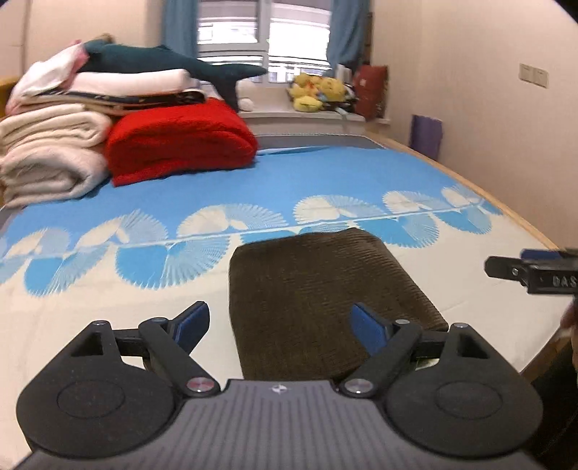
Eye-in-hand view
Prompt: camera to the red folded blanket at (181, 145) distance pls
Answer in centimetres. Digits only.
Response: 85

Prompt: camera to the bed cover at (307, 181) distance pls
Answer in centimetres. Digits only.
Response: 90

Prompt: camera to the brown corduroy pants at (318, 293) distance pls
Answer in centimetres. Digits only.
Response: 39

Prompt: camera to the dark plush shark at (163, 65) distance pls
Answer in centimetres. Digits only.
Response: 83

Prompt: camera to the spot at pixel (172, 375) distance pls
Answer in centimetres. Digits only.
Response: 6

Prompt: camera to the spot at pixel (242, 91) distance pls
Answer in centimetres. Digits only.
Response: 132

